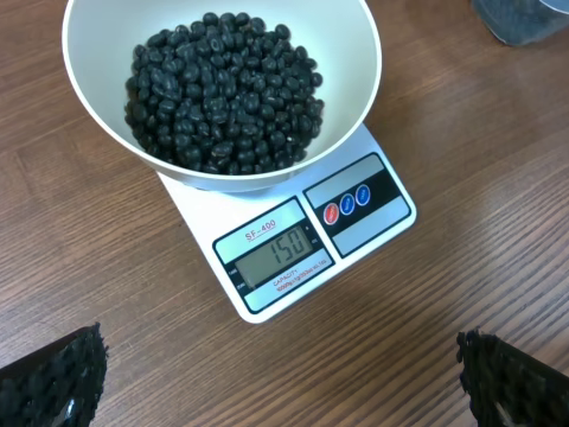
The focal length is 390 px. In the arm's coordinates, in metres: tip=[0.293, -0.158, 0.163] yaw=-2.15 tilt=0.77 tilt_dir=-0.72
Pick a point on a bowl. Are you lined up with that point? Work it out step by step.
Bowl: pixel (108, 25)
Where the gripper would land if lowered straight down: (256, 340)
Gap right in the image ≈ -0.097 m
Gap up in the image ≈ 0.173 m
Image right, in the arm's axes = (cos(yaw), sin(yaw)) = (cos(-2.15), sin(-2.15)) = (-0.547, -0.837)
Image up, in the arm's axes = (-sin(yaw), cos(yaw)) = (0.837, -0.547)
Move = gap right * image right + gap up * image up = -0.097 * (-0.547, -0.837) + 0.173 * (0.837, -0.547) = (0.198, -0.013) m
Goal = tip + move = (0.293, -0.158) + (0.198, -0.013) = (0.491, -0.171) m
Length of the move = sqrt(0.198^2 + (-0.013)^2) = 0.198 m
Lined up (within 0.02 m)? 0.198 >= 0.02, so no
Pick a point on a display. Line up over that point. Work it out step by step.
Display: pixel (287, 248)
Where the gripper would land if lowered straight down: (256, 340)
Gap right in the image ≈ 0.018 m
Gap up in the image ≈ 0.060 m
Image right, in the arm's axes = (cos(yaw), sin(yaw)) = (cos(-2.15), sin(-2.15)) = (-0.547, -0.837)
Image up, in the arm's axes = (-sin(yaw), cos(yaw)) = (0.837, -0.547)
Move = gap right * image right + gap up * image up = 0.018 * (-0.547, -0.837) + 0.060 * (0.837, -0.547) = (0.040, -0.048) m
Goal = tip + move = (0.293, -0.158) + (0.040, -0.048) = (0.333, -0.206) m
Length of the move = sqrt(0.040^2 + (-0.048)^2) = 0.062 m
Already lined up (within 0.02 m)? 0.062 >= 0.02, so no
